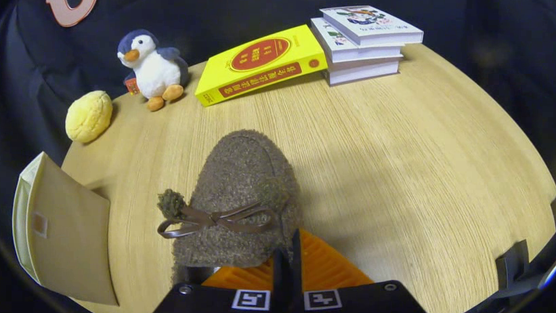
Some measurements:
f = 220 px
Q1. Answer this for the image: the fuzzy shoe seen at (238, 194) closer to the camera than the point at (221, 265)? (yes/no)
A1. No.

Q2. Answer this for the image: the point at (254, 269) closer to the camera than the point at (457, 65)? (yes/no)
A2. Yes.

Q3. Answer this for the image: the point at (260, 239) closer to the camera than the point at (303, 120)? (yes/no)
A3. Yes.

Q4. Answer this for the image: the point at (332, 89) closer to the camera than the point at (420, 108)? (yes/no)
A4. No.

